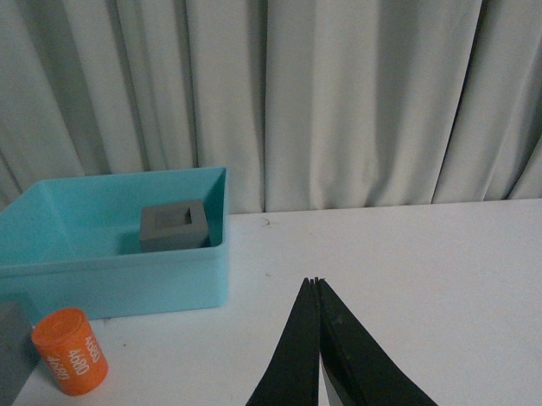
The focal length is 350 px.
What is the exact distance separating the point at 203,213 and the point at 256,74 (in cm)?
22.7

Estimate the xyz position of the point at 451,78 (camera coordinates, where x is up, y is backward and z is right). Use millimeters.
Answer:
(187, -512, 270)

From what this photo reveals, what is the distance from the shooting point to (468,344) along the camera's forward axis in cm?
38.6

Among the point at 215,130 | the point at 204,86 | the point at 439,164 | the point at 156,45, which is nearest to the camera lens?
the point at 156,45

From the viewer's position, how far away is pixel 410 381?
0.062m

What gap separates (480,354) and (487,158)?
361 millimetres

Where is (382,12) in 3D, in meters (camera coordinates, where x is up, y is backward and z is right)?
(0.268, -0.482, 0.156)

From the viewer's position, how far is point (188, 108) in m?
0.541

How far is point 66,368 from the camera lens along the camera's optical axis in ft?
1.059

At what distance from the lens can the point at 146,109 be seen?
0.530 m

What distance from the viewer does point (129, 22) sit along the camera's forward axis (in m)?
0.465

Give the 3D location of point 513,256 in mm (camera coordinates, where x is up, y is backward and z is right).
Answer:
(-82, -513, 367)

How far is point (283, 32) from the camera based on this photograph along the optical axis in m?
0.474

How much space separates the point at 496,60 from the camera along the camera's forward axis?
497mm

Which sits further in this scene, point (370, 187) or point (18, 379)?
point (370, 187)

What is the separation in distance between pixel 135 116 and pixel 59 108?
116 millimetres

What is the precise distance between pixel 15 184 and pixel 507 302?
78.3cm

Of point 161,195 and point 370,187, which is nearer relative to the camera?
point 161,195

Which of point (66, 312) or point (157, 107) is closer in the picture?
point (66, 312)

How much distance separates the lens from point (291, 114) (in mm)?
539

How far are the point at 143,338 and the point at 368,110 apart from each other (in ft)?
1.527

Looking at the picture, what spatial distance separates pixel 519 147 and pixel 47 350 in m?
0.744

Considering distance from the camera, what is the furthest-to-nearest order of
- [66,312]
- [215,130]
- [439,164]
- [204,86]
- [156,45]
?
[439,164], [215,130], [204,86], [156,45], [66,312]
